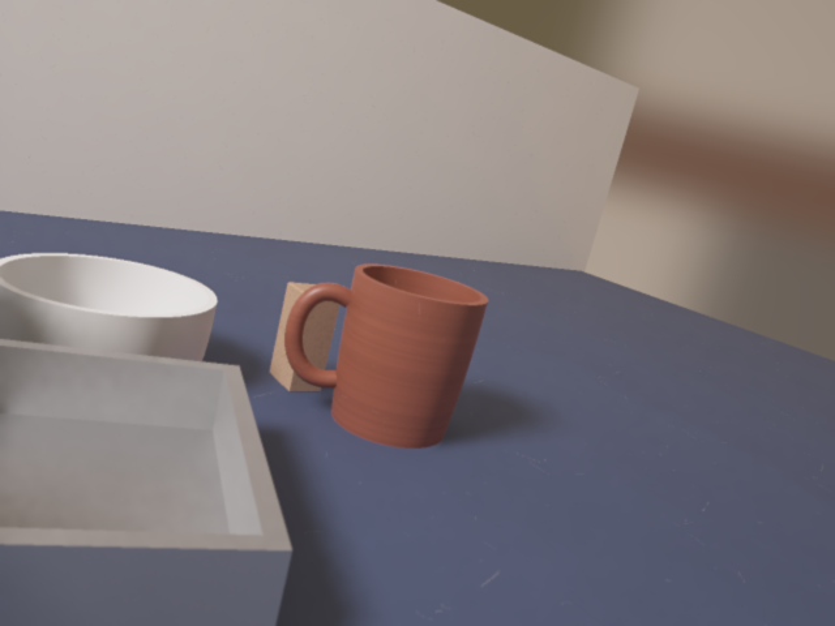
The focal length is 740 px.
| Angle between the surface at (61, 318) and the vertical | 1 degree |
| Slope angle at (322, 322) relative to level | 90 degrees |
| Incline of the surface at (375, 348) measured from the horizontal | 88 degrees |
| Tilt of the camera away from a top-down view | 77 degrees |
